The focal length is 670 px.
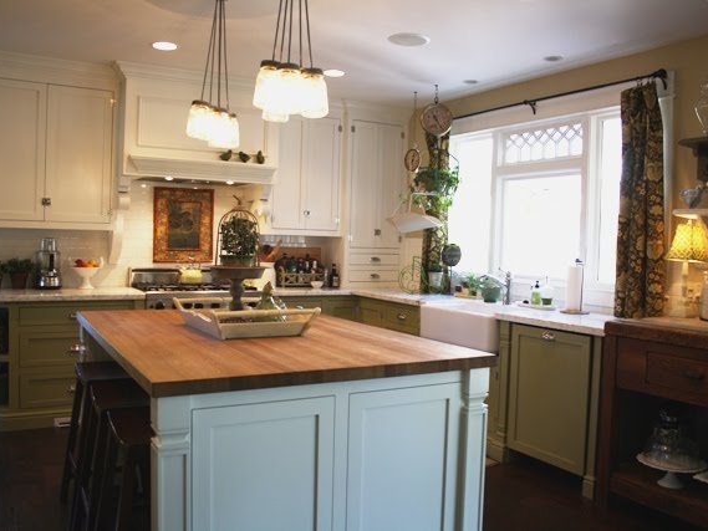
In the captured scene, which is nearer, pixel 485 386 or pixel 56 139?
pixel 485 386

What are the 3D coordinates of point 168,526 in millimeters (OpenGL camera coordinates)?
(-536, -755, -1921)

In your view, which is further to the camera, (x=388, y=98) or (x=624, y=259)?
(x=388, y=98)

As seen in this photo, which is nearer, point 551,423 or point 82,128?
point 551,423

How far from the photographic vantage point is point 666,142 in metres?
3.89

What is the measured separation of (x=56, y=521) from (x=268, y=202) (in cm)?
304

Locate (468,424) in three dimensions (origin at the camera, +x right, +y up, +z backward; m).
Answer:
(0.42, -0.59, -2.46)

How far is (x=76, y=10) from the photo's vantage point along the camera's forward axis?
3706 millimetres

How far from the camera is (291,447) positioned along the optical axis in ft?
7.06

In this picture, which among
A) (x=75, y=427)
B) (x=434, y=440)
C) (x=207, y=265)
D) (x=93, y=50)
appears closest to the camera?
(x=434, y=440)

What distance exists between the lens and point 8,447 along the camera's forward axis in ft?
13.6

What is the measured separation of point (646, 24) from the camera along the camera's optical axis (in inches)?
144

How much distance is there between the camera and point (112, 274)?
528 centimetres

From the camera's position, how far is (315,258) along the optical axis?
20.3 ft

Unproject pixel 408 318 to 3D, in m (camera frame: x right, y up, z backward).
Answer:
(0.42, -0.41, -5.09)

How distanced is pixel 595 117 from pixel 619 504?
2439 mm

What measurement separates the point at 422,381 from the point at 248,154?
3354 mm

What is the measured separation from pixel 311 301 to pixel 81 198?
1.94m

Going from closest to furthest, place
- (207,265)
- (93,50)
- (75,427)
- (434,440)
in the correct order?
(434,440) → (75,427) → (93,50) → (207,265)

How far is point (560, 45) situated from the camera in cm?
409

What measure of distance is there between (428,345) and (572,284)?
1.90 metres

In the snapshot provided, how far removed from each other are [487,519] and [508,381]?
1.04m

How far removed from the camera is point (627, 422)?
3.57 metres
